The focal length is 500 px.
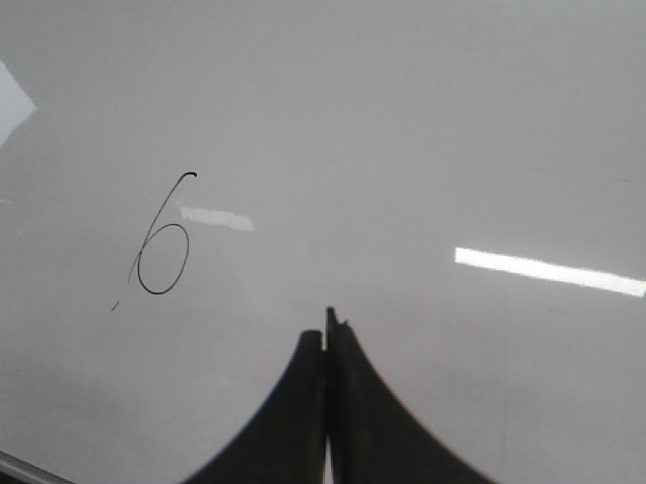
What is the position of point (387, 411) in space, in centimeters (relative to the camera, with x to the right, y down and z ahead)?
(1.1, 2.9, 7.9)

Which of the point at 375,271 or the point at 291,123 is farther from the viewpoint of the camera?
the point at 291,123

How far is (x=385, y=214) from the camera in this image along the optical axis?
401 mm

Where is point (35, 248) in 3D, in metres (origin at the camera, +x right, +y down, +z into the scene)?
(-0.294, 0.019, 0.519)

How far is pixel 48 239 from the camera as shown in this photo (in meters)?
0.514

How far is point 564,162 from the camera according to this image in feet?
1.185

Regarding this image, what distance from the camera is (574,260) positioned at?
0.351 m

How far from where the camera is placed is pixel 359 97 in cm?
42.1

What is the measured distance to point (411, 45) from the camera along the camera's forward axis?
1.349ft

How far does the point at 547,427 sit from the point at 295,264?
0.221 metres

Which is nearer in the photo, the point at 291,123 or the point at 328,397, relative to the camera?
the point at 328,397

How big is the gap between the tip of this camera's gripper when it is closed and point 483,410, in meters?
0.285

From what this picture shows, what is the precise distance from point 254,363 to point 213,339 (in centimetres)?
4.5

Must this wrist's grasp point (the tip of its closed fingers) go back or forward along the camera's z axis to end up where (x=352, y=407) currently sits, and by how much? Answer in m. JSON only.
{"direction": "back", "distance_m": 0.037}

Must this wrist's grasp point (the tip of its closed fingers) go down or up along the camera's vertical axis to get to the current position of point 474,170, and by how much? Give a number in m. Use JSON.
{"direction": "up", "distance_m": 0.077}

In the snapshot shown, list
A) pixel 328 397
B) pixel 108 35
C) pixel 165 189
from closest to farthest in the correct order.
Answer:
1. pixel 328 397
2. pixel 165 189
3. pixel 108 35

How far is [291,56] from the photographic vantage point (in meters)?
0.447

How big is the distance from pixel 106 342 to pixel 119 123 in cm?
21.5

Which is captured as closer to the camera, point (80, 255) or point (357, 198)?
point (357, 198)

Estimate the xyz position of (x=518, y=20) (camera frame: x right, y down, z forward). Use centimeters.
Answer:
(15.3, -16.2, 38.6)

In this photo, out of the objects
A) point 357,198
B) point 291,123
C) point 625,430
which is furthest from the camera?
point 291,123

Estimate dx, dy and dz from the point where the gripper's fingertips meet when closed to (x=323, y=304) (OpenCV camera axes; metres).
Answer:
(0.000, 0.029, 0.293)

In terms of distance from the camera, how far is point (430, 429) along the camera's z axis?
37.0 cm

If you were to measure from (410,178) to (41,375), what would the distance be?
1.332ft

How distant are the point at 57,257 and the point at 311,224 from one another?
27.5 cm

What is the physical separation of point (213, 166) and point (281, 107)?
8.4 centimetres

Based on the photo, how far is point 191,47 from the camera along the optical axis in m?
0.484
